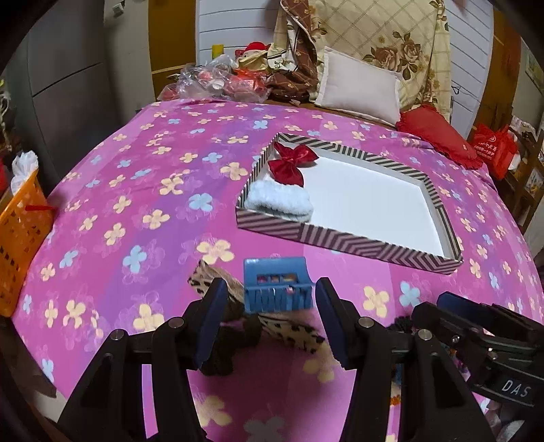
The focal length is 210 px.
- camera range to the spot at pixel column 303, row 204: 0.262 meters
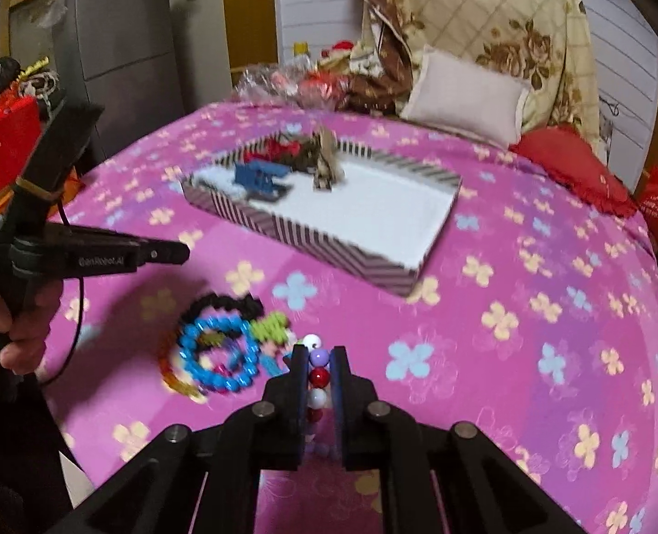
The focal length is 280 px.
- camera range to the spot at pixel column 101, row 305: 0.230 meters
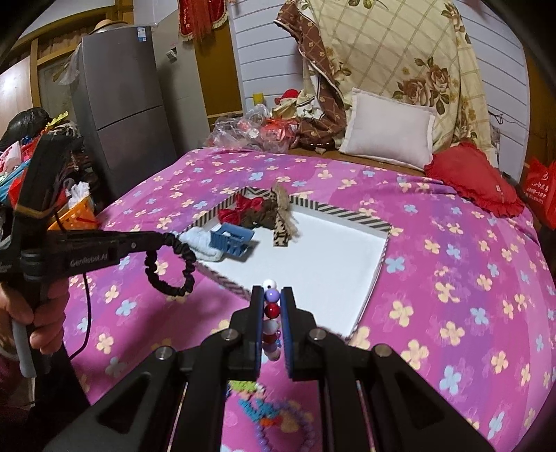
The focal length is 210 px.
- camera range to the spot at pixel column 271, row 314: 0.113 meters
